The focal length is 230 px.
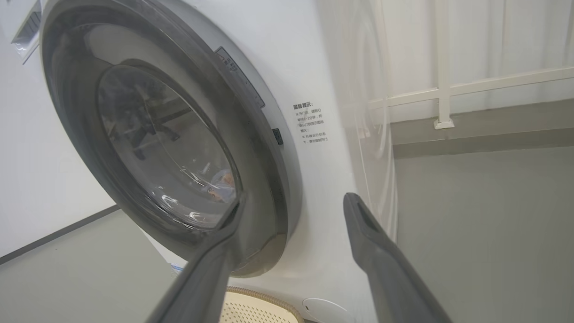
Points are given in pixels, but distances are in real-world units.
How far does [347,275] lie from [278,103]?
29.1 cm

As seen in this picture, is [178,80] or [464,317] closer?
[178,80]

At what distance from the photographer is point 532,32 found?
0.832m

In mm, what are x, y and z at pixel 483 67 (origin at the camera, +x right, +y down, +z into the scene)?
(810, -387, 941)

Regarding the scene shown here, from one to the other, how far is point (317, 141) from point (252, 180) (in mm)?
87

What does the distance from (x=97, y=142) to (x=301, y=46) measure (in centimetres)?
43.6

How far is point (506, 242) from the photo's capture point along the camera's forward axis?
1.781 ft

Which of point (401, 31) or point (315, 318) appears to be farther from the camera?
point (401, 31)

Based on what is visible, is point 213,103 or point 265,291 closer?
point 213,103

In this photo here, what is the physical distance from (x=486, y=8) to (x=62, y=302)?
6.648 ft

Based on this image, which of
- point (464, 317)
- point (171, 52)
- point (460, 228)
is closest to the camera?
point (171, 52)

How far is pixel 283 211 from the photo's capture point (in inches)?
10.93

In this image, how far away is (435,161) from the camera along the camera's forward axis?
95.0 centimetres

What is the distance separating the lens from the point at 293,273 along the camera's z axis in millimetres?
423

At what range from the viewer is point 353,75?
0.292 metres

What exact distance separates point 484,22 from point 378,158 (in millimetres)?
920

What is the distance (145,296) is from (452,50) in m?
1.513

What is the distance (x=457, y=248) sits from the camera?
0.578 meters

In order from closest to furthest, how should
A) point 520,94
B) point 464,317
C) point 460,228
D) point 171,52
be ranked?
1. point 171,52
2. point 464,317
3. point 460,228
4. point 520,94

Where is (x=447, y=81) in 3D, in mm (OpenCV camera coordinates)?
(675, -340, 977)

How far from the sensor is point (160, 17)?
217mm

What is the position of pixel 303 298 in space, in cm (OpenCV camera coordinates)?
(3.3, 28.5, 45.7)

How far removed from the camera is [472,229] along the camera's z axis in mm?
612
